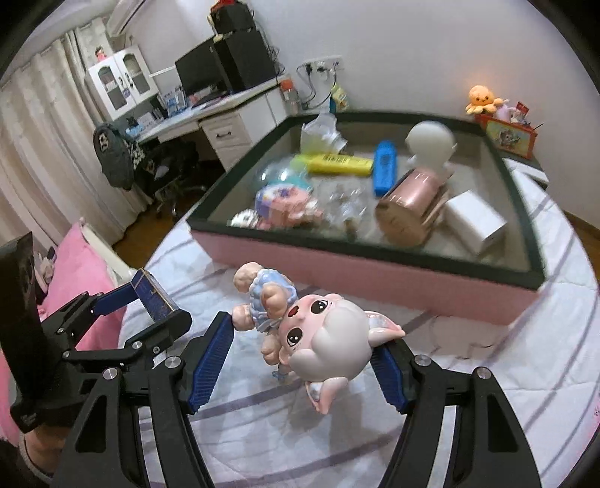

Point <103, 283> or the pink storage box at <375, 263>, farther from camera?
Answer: The more distant is point <103, 283>.
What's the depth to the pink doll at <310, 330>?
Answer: Approximately 9 cm.
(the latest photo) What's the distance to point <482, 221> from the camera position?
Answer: Looks like 14 cm.
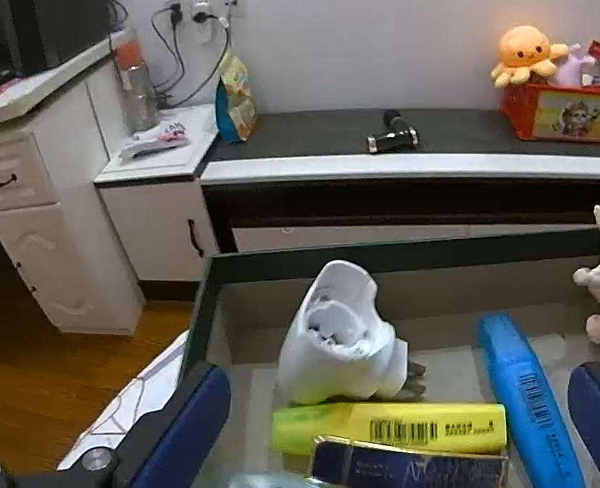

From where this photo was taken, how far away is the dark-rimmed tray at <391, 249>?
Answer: It's about 21 cm away.
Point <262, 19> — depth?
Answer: 112 cm, roughly.
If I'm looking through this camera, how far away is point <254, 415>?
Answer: I'd estimate 21 cm.
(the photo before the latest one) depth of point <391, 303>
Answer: The depth is 15 cm.
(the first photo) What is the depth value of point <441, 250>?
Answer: About 16 cm from the camera.
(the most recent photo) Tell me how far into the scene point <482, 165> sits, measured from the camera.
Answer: About 93 cm from the camera.
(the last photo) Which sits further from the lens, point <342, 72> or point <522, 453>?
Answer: Point <342, 72> is the farther one.
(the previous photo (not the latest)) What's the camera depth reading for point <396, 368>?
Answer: Looks like 7 cm.
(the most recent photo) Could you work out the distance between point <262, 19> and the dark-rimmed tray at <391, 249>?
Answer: Close to 112 cm.
